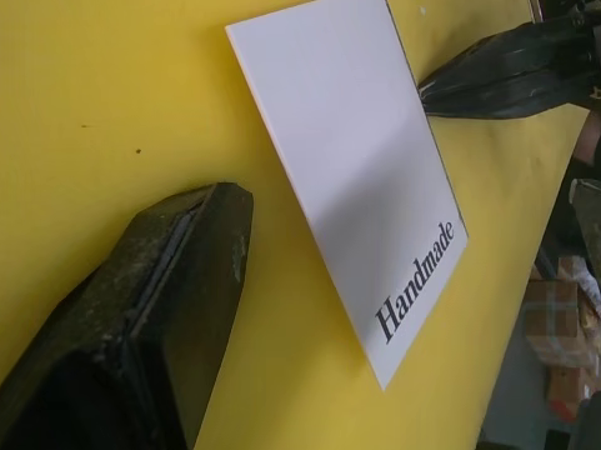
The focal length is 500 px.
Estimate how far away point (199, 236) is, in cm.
7.0
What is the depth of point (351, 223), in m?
0.107
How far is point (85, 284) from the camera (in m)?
0.064
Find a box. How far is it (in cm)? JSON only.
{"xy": [341, 131], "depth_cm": 11.0}
